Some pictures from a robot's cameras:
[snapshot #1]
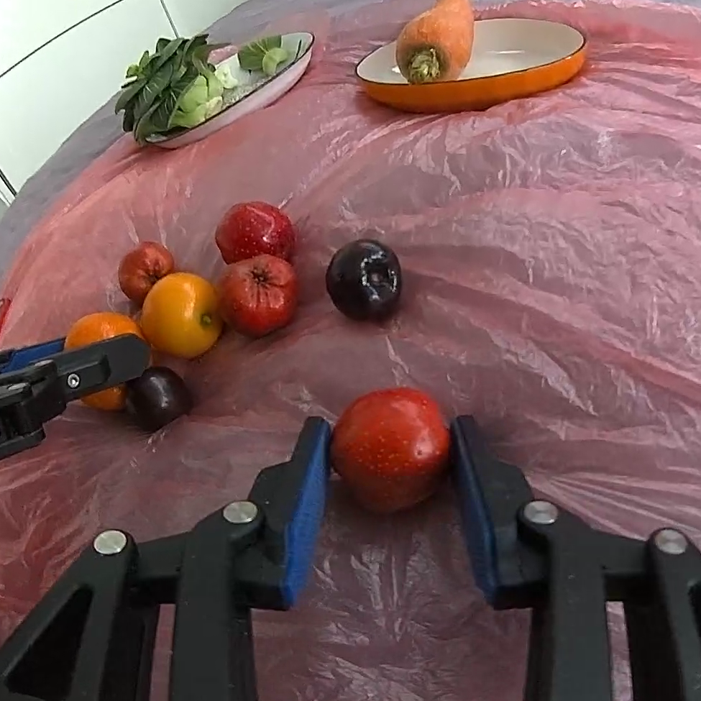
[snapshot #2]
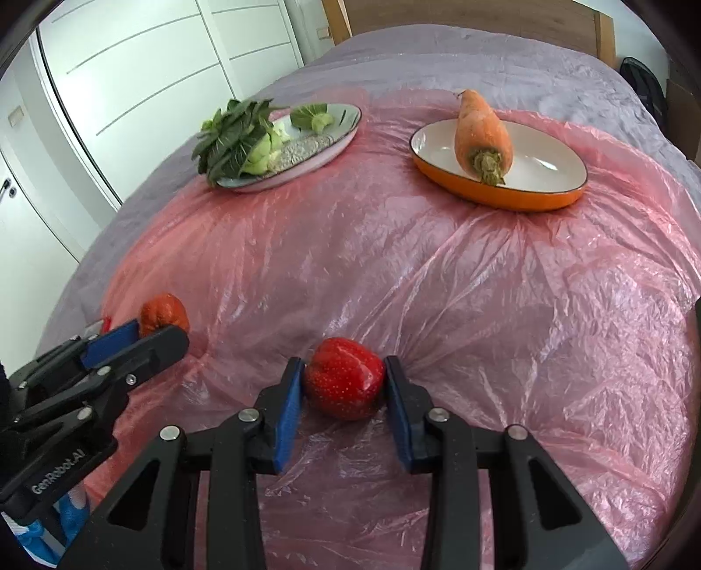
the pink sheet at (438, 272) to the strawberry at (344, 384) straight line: 8 centimetres.
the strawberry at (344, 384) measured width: 3 centimetres.
